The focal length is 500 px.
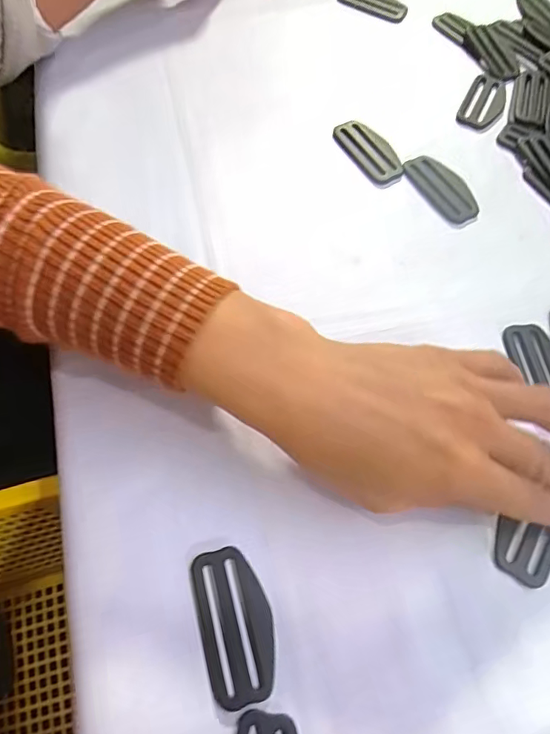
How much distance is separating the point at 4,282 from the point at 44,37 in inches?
9.88

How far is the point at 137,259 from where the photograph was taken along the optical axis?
0.205m

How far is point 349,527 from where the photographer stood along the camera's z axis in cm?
22.8

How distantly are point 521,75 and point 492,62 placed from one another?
0.026 meters

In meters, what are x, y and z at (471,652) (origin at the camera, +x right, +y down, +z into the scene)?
(0.082, 0.119, 0.209)

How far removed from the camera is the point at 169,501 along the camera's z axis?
0.761 feet

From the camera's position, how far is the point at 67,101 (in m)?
0.360

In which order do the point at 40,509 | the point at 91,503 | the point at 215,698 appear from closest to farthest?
1. the point at 215,698
2. the point at 91,503
3. the point at 40,509

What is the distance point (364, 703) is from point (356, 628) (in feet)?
0.086

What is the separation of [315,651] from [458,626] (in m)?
0.062

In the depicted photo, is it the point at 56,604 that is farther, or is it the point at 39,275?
the point at 56,604

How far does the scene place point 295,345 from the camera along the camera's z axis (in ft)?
0.650

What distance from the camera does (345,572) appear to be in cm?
22.0

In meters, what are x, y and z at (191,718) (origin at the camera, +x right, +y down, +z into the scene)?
(-0.032, 0.136, 0.194)

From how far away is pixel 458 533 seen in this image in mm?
230

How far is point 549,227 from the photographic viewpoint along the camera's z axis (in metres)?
0.326

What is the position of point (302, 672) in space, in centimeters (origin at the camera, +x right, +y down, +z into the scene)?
(1.1, 12.4, 20.2)

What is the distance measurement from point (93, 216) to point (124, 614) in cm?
16.8

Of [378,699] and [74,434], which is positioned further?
[74,434]

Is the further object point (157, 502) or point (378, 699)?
point (157, 502)

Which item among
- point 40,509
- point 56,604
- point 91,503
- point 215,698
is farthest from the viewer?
point 56,604

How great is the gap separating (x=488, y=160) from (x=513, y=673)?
1.045ft

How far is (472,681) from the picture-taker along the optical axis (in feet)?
0.669
